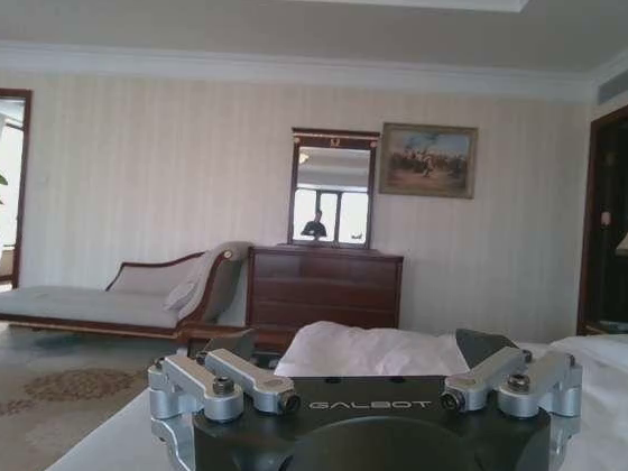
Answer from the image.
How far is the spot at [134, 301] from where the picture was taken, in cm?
The camera is 335.8 cm from the spot at [134, 301].
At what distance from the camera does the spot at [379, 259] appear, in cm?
It's about 324.2 cm away.
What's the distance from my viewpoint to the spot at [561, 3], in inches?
It's about 102.1 in away.
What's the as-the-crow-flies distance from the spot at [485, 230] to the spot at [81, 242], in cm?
My estimate is 340.3 cm.
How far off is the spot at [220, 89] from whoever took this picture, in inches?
Close to 148.5 in.
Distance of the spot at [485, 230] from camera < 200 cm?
No.
